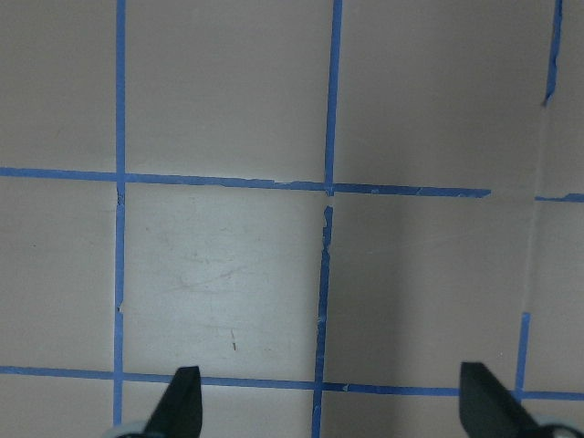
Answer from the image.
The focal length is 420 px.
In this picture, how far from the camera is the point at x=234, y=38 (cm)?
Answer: 47.2 centimeters, roughly.
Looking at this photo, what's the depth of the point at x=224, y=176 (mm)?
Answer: 487 millimeters, roughly.
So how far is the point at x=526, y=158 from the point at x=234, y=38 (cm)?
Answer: Looks like 35.8 centimeters.
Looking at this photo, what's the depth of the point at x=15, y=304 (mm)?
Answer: 503 millimeters, roughly.
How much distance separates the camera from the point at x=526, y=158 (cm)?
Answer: That's 48.4 centimeters.
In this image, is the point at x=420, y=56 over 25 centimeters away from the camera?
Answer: Yep
